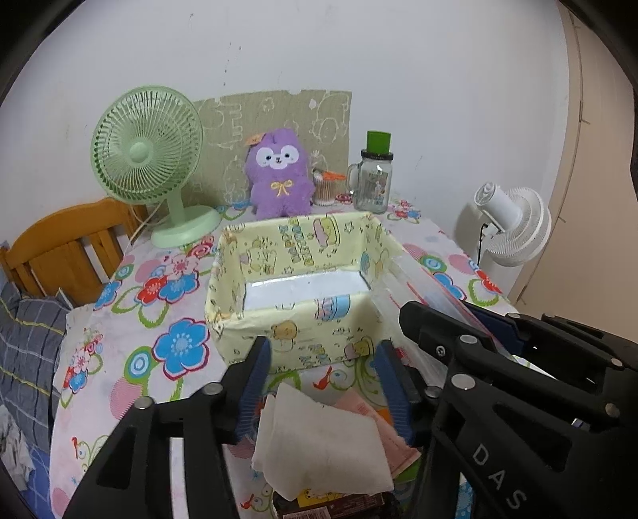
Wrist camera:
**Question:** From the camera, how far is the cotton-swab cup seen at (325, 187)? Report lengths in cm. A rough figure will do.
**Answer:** 55

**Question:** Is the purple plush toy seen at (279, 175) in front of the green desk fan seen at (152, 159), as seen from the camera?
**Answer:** Nope.

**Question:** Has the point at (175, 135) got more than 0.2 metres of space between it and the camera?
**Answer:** Yep.

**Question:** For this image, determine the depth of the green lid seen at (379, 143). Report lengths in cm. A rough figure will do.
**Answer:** 45

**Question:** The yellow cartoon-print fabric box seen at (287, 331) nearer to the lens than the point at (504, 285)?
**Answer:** Yep.

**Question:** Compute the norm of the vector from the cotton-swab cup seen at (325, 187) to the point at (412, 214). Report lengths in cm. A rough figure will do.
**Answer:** 22

